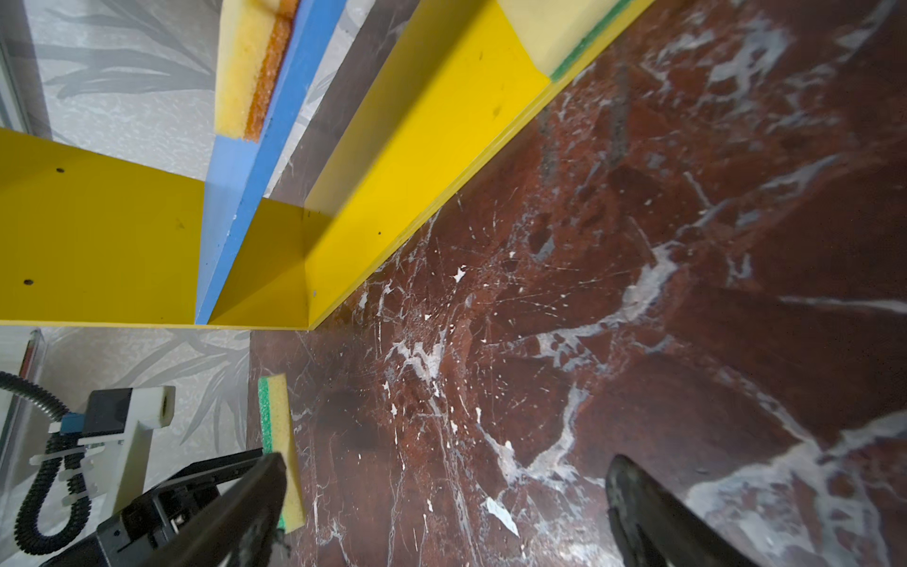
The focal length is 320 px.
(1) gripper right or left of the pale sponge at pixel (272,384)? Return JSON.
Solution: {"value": "right"}
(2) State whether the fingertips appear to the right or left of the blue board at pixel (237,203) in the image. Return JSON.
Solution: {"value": "right"}
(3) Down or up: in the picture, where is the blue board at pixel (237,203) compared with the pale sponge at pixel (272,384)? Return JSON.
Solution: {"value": "up"}
